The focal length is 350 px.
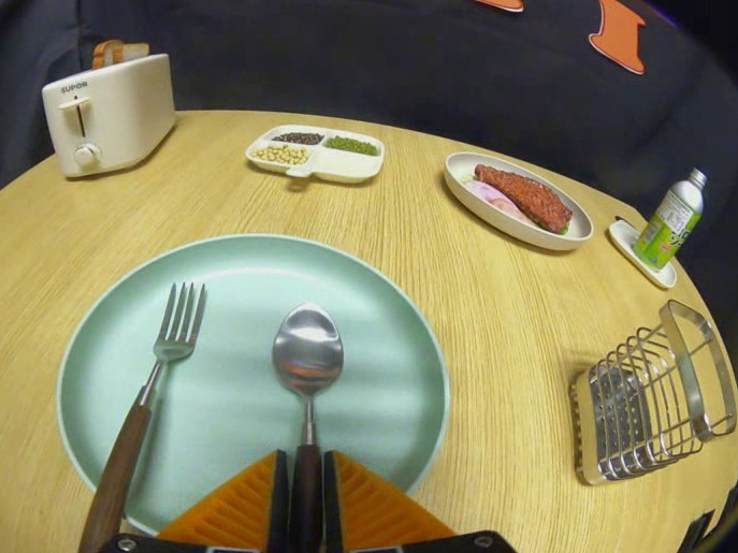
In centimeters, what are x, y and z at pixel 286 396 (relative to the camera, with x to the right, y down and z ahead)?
(-4.2, 7.1, 16.9)

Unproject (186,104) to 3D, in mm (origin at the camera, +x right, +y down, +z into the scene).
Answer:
(-385, -470, 636)

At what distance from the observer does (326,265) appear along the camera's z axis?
23.4cm

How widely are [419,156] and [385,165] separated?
0.290ft

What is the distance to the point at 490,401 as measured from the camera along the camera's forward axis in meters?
0.196

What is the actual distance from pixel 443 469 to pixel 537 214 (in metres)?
0.345

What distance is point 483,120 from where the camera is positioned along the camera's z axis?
0.623 m

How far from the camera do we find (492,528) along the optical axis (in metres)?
0.129

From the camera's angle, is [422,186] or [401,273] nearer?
[401,273]

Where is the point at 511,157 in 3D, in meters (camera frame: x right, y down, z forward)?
(0.283, -0.267, 0.608)

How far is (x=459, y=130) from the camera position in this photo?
0.645m

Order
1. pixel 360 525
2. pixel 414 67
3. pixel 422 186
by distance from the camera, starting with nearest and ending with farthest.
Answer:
pixel 360 525 < pixel 422 186 < pixel 414 67

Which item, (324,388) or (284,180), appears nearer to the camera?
(324,388)

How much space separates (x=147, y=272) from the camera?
189 millimetres

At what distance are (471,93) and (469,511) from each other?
72.6 cm

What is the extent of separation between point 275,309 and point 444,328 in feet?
0.374

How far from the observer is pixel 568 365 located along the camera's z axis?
0.762 ft

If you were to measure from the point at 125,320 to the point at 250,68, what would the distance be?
0.678 metres

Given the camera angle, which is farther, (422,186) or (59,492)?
(422,186)

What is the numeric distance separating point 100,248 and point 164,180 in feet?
0.464

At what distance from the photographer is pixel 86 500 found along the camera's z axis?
0.092 m

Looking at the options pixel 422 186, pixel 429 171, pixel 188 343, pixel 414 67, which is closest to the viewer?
pixel 188 343

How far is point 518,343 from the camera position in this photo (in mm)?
240
